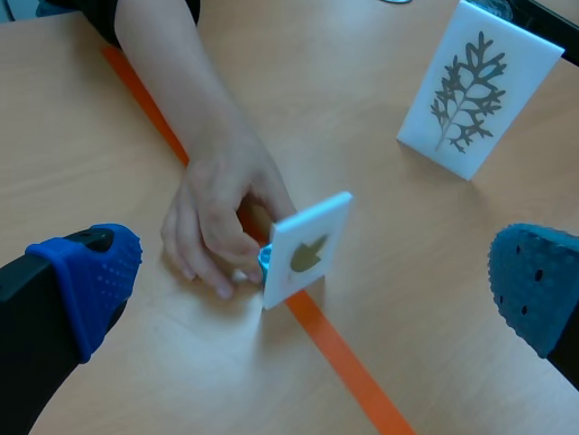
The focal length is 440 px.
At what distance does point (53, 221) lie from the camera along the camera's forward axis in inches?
13.96

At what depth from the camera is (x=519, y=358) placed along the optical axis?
1.122 feet

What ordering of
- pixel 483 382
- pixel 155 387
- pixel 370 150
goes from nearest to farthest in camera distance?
pixel 155 387 < pixel 483 382 < pixel 370 150

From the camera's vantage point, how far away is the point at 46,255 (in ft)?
0.27

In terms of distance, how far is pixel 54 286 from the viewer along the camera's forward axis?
8.4 cm

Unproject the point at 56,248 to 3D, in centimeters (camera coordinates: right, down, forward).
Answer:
(-4.6, 0.6, 8.6)

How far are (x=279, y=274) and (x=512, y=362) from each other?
195 mm

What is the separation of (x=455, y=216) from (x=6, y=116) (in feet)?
1.47

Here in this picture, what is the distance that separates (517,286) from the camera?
10.0cm

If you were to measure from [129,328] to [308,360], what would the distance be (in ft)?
0.42

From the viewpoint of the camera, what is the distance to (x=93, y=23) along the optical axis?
0.47 meters

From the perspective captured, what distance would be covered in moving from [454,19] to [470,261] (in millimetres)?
214

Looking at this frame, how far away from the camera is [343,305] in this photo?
34.7 centimetres

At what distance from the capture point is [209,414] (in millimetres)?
280

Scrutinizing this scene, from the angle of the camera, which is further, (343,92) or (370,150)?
(343,92)

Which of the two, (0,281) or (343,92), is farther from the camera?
(343,92)

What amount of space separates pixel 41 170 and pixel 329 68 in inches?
14.12

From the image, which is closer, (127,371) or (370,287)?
(127,371)

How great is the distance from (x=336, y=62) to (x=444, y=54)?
0.629 feet

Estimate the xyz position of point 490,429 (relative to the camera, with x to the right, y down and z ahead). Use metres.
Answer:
(0.138, 0.146, 0.302)

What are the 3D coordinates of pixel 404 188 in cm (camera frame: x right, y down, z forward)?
(11.4, -2.9, 44.5)

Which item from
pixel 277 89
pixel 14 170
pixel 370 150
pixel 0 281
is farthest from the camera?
pixel 277 89

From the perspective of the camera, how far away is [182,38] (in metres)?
0.41
